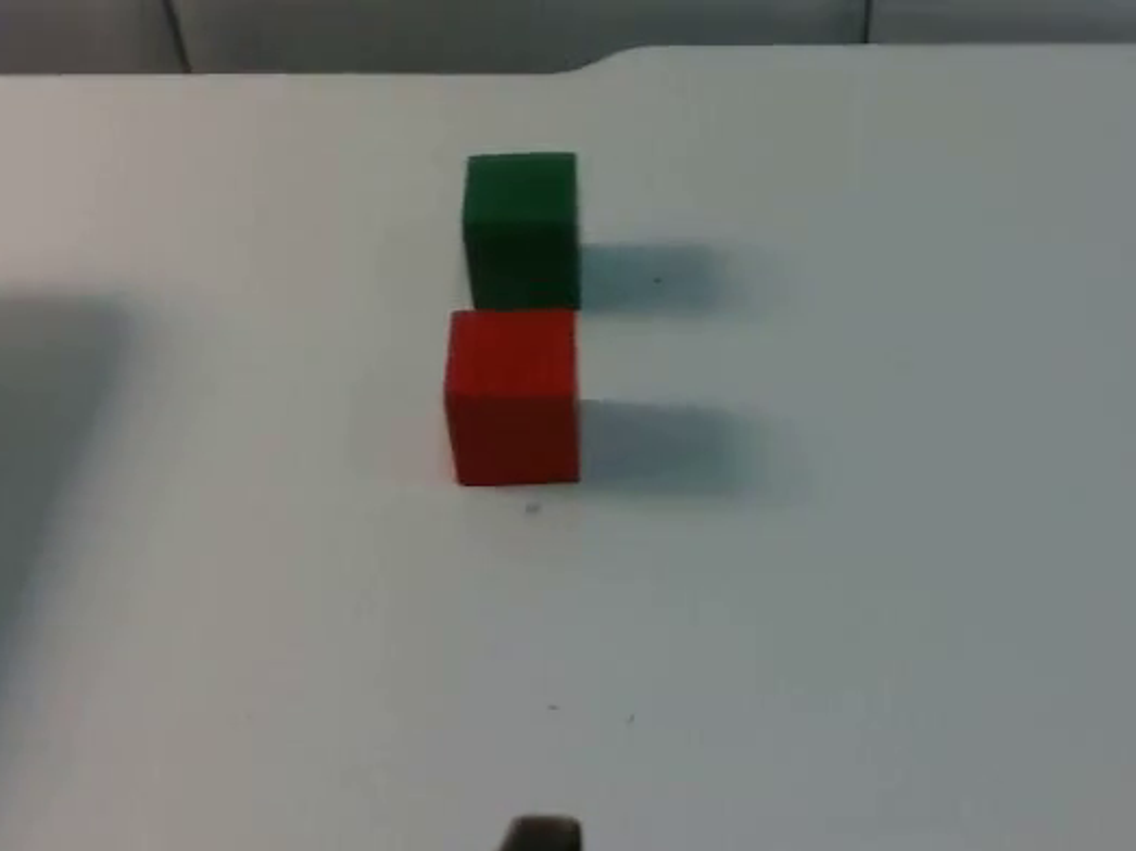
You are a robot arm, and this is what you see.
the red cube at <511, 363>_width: 1.9 inches
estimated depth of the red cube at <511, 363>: 19.8 inches
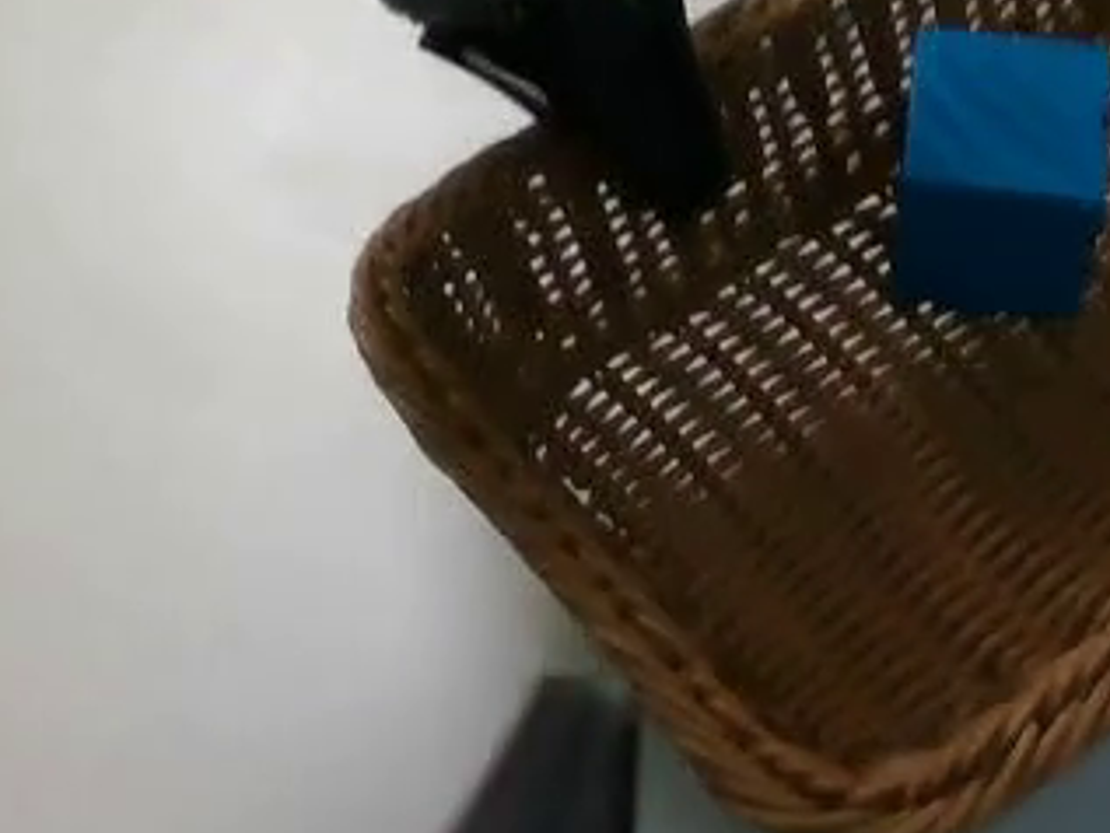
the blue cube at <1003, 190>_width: 2.1 inches
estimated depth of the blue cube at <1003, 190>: 21.9 inches
